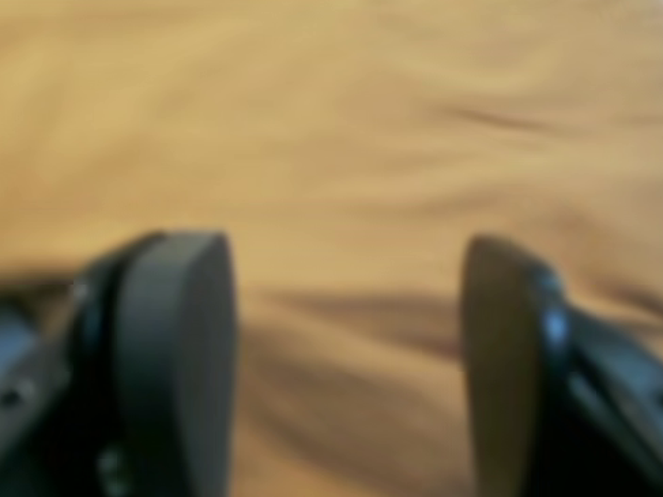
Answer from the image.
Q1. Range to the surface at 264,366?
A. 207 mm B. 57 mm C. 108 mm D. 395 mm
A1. A. 207 mm

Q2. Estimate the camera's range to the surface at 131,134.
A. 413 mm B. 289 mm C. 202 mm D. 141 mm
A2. B. 289 mm

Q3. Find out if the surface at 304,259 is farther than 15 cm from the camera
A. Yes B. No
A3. A. Yes

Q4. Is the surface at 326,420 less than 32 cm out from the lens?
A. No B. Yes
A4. B. Yes

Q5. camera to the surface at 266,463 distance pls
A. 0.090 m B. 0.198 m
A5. B. 0.198 m

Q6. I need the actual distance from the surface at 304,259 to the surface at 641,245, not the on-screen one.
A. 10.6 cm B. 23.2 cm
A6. A. 10.6 cm

